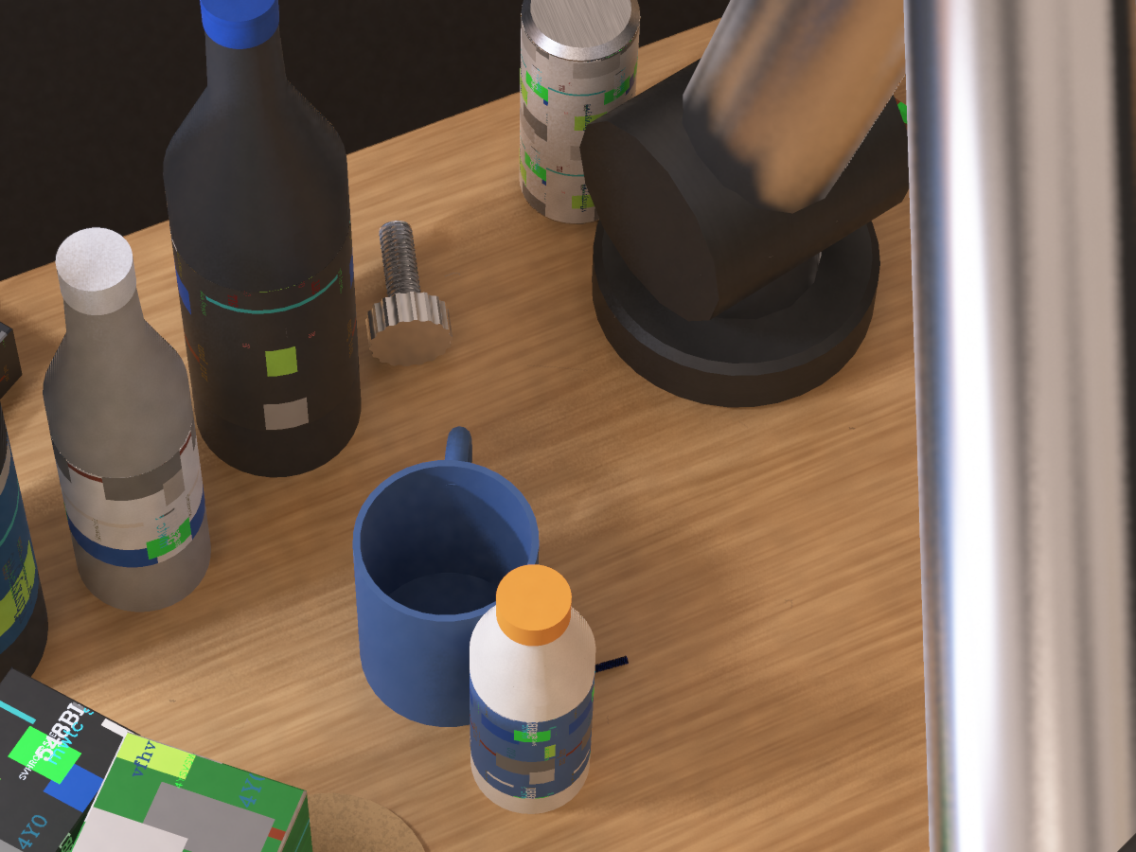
How far does the camera sit from pixel [396, 130] in cm?
Roughly 227 cm from the viewpoint.
depth from camera for the bottle at [531, 694]
I need it in cm.
It's 142 cm away.
At what distance from the camera does the bolt at [405, 309] appear in cm?
It's about 160 cm away.
So how far away from us is pixel [1017, 104] in this picture in cm?
It's 113 cm away.
The mug at [434, 567] closer than 400 cm to the lens?
Yes.
Which of pixel [673, 65] or pixel [999, 429] is the shorter distance from the camera?
Closer: pixel [999, 429]
In the actual world, the bottle at [531, 694] is how far from pixel [947, 455] in cm?
Around 33 cm.
